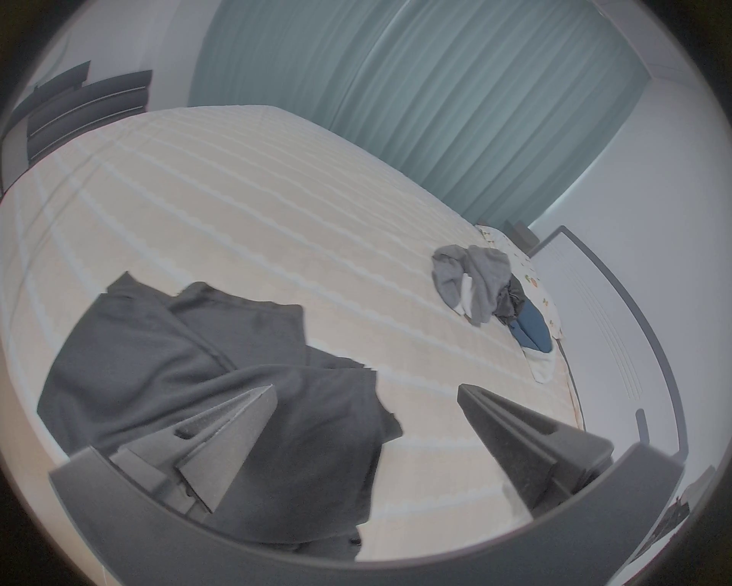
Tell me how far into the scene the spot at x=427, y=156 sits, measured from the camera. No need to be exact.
About 1200 mm
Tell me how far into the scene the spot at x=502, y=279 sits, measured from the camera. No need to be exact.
About 412 mm
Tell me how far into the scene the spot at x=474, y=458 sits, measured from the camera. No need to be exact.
About 209 mm
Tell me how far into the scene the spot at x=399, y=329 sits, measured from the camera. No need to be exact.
About 288 mm
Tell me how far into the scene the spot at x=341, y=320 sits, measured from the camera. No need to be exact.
About 248 mm
